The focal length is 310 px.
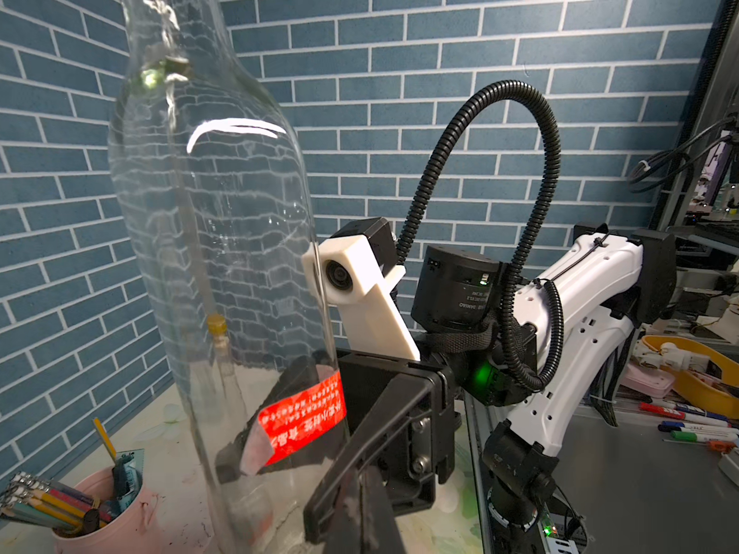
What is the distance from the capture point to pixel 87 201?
0.573 m

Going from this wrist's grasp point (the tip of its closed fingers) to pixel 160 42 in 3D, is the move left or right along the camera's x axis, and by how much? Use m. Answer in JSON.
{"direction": "left", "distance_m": 0.054}

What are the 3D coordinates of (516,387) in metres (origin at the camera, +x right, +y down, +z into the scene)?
(0.130, 0.093, 0.273)

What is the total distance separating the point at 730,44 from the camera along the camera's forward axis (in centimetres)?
49.5

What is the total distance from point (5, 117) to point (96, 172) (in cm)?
13.7

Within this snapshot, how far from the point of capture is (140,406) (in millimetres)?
697

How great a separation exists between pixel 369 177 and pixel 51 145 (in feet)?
1.797

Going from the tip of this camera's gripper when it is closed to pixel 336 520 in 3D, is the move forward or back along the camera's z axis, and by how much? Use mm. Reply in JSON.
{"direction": "back", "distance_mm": 24}

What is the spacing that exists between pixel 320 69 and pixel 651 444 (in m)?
0.950

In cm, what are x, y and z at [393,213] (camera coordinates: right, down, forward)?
(4.9, -12.3, 67.5)

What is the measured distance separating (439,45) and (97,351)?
0.848 m

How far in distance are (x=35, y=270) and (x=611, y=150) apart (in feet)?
3.316

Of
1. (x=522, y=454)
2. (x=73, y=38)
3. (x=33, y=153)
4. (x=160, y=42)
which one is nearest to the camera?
(x=160, y=42)

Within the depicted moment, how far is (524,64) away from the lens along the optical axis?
563 millimetres

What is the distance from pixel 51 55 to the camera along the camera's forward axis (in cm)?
51.3

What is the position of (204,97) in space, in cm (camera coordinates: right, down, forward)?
(-4.5, -4.6, 8.7)

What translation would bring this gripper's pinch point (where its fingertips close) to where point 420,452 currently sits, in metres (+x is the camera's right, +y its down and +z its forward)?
(0.028, 0.028, 0.063)

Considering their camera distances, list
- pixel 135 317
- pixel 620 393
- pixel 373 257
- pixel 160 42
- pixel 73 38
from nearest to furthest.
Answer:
pixel 160 42 → pixel 373 257 → pixel 73 38 → pixel 135 317 → pixel 620 393

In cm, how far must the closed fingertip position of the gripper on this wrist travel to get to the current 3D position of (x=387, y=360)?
9.7

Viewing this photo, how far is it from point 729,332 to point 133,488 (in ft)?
4.982

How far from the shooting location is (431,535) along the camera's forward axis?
44.3cm

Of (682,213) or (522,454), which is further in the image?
(682,213)

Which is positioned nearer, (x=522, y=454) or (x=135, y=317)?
(x=522, y=454)

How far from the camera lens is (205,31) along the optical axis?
9.1cm

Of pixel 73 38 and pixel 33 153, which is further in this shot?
pixel 73 38

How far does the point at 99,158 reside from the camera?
59.3 cm

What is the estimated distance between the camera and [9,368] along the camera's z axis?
1.533ft
